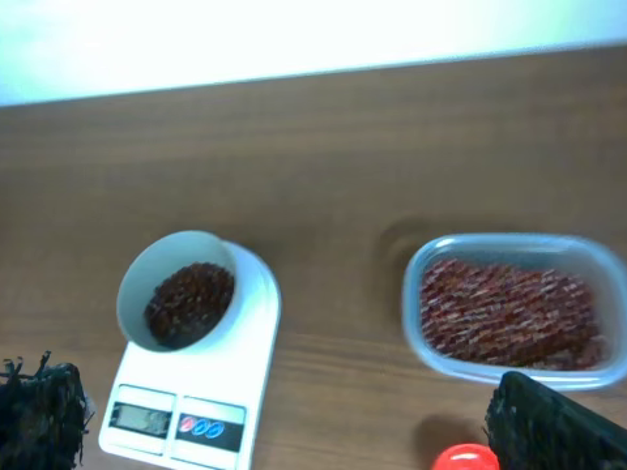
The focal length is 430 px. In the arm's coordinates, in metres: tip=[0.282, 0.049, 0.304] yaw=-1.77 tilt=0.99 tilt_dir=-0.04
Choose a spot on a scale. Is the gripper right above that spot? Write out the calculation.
Scale: pixel (184, 402)
Spot straight below the gripper: (380, 463)
Error right in the image ≈ -0.178 m
Error up in the image ≈ 0.051 m
Image right, in the arm's axes = (cos(yaw), sin(yaw)) = (cos(-1.77), sin(-1.77)) = (-0.198, -0.980)
Image up, in the arm's axes = (-sin(yaw), cos(yaw)) = (0.980, -0.198)
Move = error right × image right + error up × image up = -0.178 × (-0.198, -0.980) + 0.051 × (0.980, -0.198) = (0.085, 0.164) m
Target = tip + move = (0.282, 0.049) + (0.085, 0.164) = (0.367, 0.213) m
Distance to move = √(0.085² + 0.164²) = 0.185 m
Lined up (within 0.02 m)? 0.185 ≥ 0.02, so no
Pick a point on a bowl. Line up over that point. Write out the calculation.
Bowl: pixel (574, 255)
Spot straight below the gripper: (380, 463)
Error right in the image ≈ 0.171 m
Error up in the image ≈ 0.144 m
Image right, in the arm's axes = (cos(yaw), sin(yaw)) = (cos(-1.77), sin(-1.77)) = (-0.198, -0.980)
Image up, in the arm's axes = (-sin(yaw), cos(yaw)) = (0.980, -0.198)
Move = error right × image right + error up × image up = 0.171 × (-0.198, -0.980) + 0.144 × (0.980, -0.198) = (0.107, -0.196) m
Target = tip + move = (0.282, 0.049) + (0.107, -0.196) = (0.389, -0.147) m
Distance to move = √(0.107² + (-0.196)²) = 0.223 m
Lined up to begin with (within 0.02 m)? 0.223 ≥ 0.02, so no
